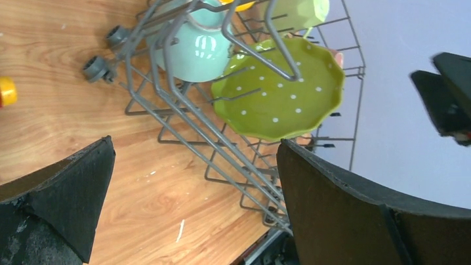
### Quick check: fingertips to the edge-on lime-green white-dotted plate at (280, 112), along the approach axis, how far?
Looks like 17.0 cm.

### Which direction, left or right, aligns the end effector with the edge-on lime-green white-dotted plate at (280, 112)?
Hmm, right.

